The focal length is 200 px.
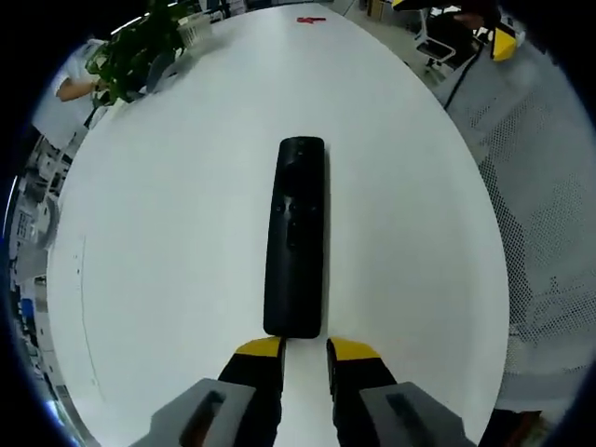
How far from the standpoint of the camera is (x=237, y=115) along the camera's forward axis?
179 millimetres

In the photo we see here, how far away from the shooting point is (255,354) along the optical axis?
81mm

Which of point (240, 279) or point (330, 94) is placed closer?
point (240, 279)

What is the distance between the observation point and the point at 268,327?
115 mm

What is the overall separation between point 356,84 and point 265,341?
0.907 feet

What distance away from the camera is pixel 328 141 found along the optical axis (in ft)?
0.53

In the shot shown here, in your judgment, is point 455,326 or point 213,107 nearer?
point 455,326

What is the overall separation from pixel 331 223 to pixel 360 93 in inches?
6.67

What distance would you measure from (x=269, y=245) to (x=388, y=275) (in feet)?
0.28

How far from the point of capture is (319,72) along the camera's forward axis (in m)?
0.19

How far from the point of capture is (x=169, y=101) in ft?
0.70

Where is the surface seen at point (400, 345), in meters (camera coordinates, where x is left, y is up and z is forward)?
(-0.066, -0.076, 0.117)

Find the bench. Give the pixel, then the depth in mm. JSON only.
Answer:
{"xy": [168, 234], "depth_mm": 148}

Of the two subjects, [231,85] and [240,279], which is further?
[231,85]

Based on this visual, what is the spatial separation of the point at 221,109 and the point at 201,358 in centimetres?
26.6

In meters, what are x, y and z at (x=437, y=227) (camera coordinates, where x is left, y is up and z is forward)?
(-0.104, 0.010, 0.136)

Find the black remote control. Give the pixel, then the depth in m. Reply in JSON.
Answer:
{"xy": [296, 237], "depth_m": 0.125}

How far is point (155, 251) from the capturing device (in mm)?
145

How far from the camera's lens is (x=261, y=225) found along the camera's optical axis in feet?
0.47
